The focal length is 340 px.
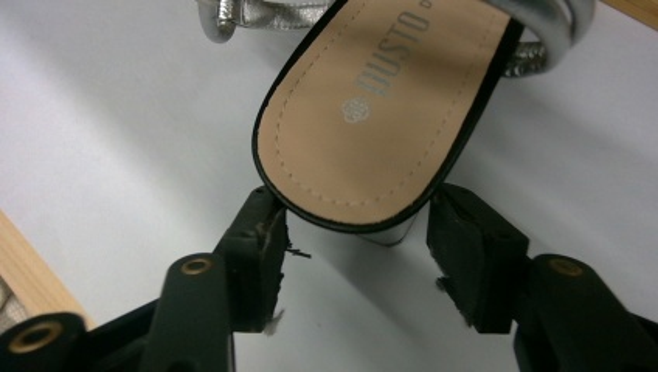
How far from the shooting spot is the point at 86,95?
16.2cm

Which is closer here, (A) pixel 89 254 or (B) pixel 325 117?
(B) pixel 325 117

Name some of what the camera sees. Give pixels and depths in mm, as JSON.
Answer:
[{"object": "sandal", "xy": [373, 117], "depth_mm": 84}]

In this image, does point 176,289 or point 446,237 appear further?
point 446,237

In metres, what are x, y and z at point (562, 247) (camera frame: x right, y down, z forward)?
(0.085, 0.022, 0.121)

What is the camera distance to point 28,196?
156 millimetres

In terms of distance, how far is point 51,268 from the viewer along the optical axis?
147mm

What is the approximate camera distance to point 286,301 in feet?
0.427

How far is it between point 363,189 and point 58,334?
6.1 cm

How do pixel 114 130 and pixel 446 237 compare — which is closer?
pixel 446 237

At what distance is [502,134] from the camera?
13.2 cm

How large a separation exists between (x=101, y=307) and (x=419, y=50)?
156 millimetres

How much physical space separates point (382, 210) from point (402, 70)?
1.52 inches

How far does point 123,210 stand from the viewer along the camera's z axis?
0.148 m

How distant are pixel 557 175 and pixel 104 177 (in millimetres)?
190

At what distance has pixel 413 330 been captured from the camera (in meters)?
0.122

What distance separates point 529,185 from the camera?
127mm

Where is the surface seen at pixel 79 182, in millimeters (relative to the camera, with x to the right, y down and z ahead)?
(-114, -2, 154)
